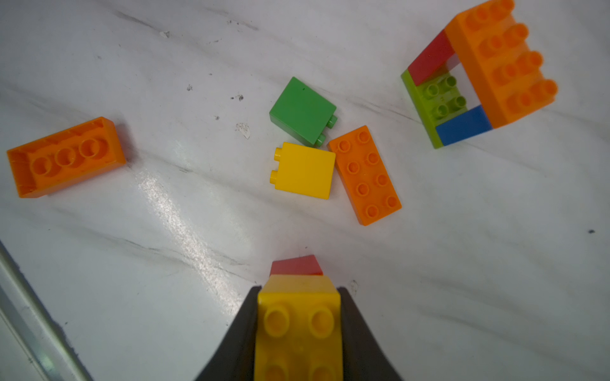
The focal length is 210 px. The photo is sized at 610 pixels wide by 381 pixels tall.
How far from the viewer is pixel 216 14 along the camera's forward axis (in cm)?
16.9

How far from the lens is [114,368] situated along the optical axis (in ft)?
0.475

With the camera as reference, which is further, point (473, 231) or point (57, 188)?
point (473, 231)

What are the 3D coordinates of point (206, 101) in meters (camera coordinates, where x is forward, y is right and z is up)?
(0.163, -0.070, 0.058)

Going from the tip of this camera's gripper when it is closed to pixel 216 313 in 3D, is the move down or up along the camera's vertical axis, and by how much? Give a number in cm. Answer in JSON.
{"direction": "down", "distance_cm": 3.6}

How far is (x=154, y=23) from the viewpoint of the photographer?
165 millimetres

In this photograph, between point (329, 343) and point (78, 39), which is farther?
point (78, 39)

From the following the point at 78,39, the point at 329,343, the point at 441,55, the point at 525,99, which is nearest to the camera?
the point at 329,343

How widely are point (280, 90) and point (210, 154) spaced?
0.230ft

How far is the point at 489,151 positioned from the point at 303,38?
174 mm

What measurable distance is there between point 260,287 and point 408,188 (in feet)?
0.434

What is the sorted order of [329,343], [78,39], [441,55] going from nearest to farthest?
[329,343] → [441,55] → [78,39]

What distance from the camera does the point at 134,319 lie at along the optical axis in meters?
0.148

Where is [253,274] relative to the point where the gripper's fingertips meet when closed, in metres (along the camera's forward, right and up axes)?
(0.060, -0.033, -0.011)

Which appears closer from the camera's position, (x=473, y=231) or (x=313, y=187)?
(x=313, y=187)

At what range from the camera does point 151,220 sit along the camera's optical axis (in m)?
0.154

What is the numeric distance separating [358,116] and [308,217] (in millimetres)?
85

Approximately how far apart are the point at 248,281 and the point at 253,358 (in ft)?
0.262

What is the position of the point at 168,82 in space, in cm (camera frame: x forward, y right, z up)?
(16.2, -9.8, 7.1)

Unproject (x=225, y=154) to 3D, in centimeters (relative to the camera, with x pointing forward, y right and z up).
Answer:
(16.0, -5.5, 2.0)

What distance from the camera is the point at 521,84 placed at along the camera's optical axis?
0.117 m

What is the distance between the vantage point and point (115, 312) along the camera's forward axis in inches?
5.81

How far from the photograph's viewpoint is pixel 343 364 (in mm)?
74

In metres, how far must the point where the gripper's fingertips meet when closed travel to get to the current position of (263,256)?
0.066

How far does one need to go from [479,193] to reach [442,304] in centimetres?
8.7

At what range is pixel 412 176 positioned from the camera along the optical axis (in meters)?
0.168

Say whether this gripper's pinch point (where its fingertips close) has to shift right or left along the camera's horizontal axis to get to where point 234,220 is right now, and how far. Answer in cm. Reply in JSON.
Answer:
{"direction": "left", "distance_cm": 4.7}
